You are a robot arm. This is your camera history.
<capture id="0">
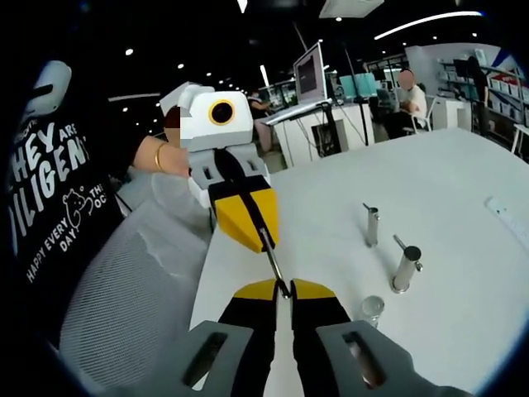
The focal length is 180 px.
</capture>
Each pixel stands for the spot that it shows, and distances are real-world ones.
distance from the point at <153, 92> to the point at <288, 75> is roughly 3.599m
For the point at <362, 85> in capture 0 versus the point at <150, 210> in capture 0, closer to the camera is the point at <150, 210> in capture 0.
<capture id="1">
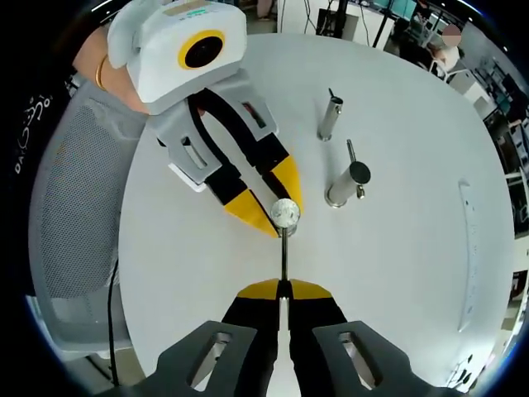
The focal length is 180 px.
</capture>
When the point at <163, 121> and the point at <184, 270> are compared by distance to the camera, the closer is the point at <163, 121>.
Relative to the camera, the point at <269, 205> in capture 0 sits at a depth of 0.131m.
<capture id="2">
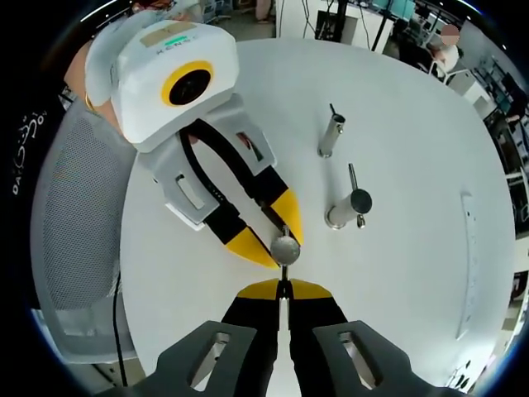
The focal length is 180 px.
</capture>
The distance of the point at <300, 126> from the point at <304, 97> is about 0.063m.
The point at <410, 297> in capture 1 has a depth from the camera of 0.147m.
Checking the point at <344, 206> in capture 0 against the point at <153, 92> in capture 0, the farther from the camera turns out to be the point at <153, 92> in capture 0.
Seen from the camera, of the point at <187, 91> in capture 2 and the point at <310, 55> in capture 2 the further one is the point at <310, 55> in capture 2.
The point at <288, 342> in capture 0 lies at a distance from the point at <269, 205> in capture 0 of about 0.153m.
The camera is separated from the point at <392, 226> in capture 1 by 0.173m.
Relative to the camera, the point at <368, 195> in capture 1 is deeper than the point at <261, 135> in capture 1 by 0.061m.
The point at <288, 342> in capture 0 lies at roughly 0.149m from the camera.
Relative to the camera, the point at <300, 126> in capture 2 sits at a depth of 0.213m.
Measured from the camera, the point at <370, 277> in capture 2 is 0.160m away.
